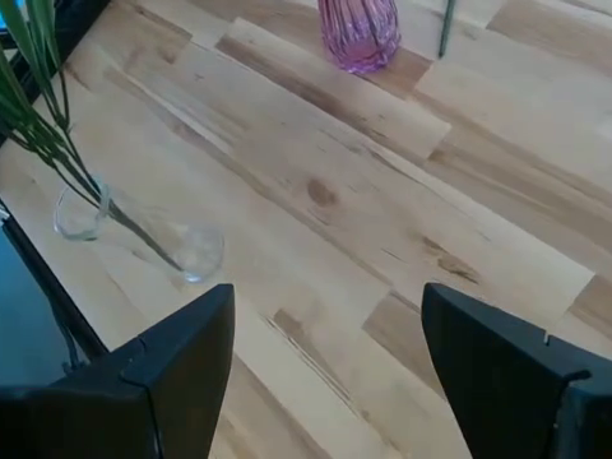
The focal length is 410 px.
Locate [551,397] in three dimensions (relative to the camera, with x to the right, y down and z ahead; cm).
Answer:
(3.6, 2.5, 6.2)

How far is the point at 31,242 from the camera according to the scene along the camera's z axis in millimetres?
505

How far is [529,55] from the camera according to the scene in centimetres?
34.0

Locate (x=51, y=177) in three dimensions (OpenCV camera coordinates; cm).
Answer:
(-33.0, -6.7, 52.4)

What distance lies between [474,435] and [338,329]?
0.258m

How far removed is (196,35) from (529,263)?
16.99 inches

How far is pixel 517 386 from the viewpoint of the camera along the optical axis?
0.229 feet

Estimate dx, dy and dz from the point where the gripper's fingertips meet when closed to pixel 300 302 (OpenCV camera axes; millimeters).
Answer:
(-12, 44, 246)

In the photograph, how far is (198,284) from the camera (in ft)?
1.303

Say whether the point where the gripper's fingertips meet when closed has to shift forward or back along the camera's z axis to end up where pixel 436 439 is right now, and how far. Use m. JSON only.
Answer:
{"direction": "forward", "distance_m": 0.184}

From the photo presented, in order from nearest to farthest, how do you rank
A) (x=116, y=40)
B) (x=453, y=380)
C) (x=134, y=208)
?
(x=453, y=380) < (x=134, y=208) < (x=116, y=40)

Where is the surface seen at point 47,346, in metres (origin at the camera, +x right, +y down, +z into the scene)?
(-0.286, 0.129, 0.446)

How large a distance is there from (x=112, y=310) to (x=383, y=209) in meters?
0.296

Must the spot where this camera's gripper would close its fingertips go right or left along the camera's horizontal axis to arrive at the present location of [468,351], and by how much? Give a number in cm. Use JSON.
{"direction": "right", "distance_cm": 2.6}

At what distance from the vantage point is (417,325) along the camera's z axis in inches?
12.49

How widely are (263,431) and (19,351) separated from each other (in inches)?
12.73

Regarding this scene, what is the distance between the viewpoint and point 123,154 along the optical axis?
1.586 feet

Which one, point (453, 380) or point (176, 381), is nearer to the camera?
point (176, 381)

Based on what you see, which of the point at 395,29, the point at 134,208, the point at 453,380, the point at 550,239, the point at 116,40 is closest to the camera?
the point at 453,380

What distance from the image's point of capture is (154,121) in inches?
18.86

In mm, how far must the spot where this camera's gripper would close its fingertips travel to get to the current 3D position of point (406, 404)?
235

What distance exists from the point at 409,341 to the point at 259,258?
0.489 ft

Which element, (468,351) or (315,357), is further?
(315,357)

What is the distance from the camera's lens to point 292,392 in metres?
0.338

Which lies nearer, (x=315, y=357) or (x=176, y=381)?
(x=176, y=381)

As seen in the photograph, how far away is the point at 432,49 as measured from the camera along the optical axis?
1.222 feet

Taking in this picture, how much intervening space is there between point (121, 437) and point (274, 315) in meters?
0.315
